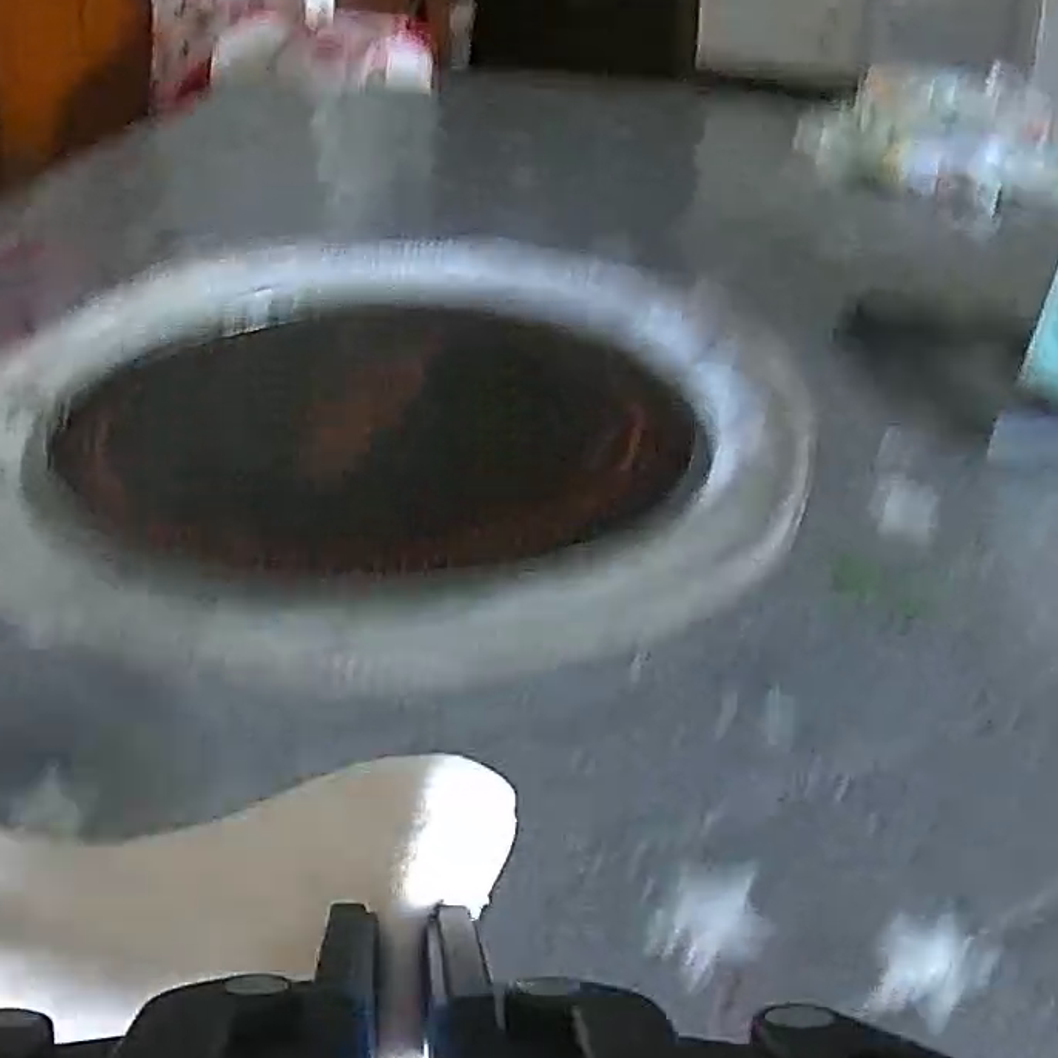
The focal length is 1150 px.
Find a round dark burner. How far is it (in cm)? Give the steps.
Position in the image: (374, 440)
Edge pixels: (51, 443), (699, 443)
Span in pixels = 699 - 51 = 648 px
Actual span ≈ 22.1 cm
Distance = focal length · actual span / span in pixels = 1150 · 22.1 / 648 = 39.2 cm
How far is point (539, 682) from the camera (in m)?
0.274
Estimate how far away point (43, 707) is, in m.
0.273
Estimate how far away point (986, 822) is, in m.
0.229
